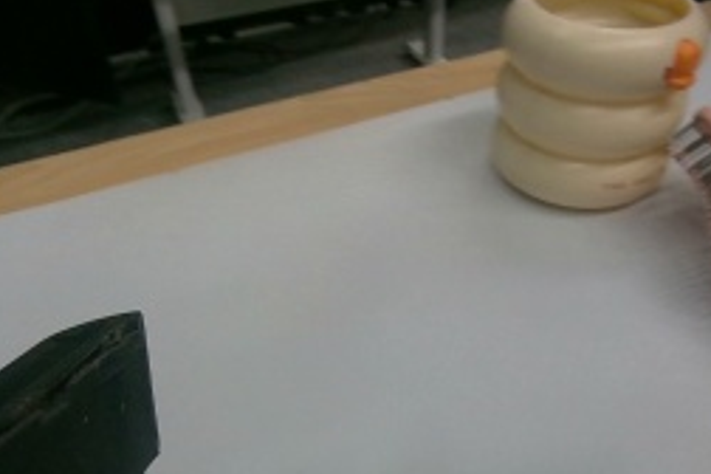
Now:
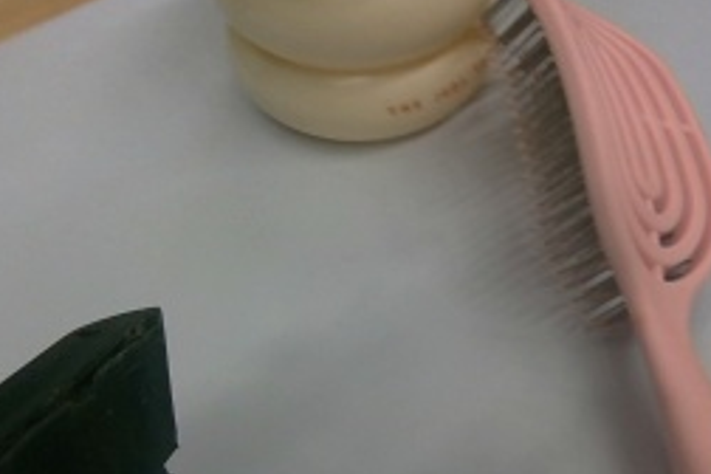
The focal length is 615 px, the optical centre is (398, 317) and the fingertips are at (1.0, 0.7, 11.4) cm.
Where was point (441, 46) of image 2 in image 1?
[641, 152]
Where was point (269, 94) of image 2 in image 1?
[518, 170]
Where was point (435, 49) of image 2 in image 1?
[637, 153]
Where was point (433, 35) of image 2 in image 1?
[638, 144]
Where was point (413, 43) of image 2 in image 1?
[625, 147]
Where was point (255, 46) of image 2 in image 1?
[517, 139]
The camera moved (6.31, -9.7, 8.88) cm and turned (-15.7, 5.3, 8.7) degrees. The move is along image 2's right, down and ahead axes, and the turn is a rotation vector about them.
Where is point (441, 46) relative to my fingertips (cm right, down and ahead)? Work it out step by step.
Same point in image 1: (641, 152)
Lens distortion: small
Without the rotation = (641, 152) rotated by (15.7, -5.3, -8.7) degrees = (560, -75)
Shift in y = -75 - 46 = -121 px
Pixels from centre = -75 - 317 = -392 px
Depth = (focal length * move down - pixels from centre * move ahead) / shift = (615 * (-9.7) - (-392) * 8.88) / (-121) = (-5965.5 - (-3480.96)) / (-121) = -2484.54 / (-121) = 20.5 cm
Right of the camera = (x - centre x) * depth / focal length = (441 - 398) * 20.5 / 615 = 1.4 cm
Down from the camera = (y - centre y) * depth / focal length = (46 - 317) * 20.5 / 615 = -9.0 cm
From the fingertips = (right, down, depth) - fingertips = (1.4, -9.0, 20.5) - (1.0, 0.7, 11.4) = (0.4, -9.7, 9.1) cm
Is that point where the fingertips would close? no
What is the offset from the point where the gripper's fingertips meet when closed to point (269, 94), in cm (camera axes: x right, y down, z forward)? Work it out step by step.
Same point in image 1: (518, 170)
Lens distortion: small
Without the rotation = (518, 170) rotated by (15.7, -5.3, -8.7) degrees = (431, -37)
Shift in x = 431 - 269 = 162 px
Pixels from centre = 431 - 398 = 33 px
Depth = (focal length * move right - pixels from centre * move ahead) / shift = (615 * 6.31 - 33 * 8.88) / 162 = (3880.65 - 293.04) / 162 = 3587.61 / 162 = 22.1 cm
Right of the camera = (x - centre x) * depth / focal length = (269 - 398) * 22.1 / 615 = -4.6 cm
Down from the camera = (y - centre y) * depth / focal length = (94 - 317) * 22.1 / 615 = -8.0 cm
From the fingertips = (right, down, depth) - fingertips = (-4.6, -8.0, 22.1) - (1.0, 0.7, 11.4) = (-5.6, -8.7, 10.7) cm
Is that point where the fingertips would close? no
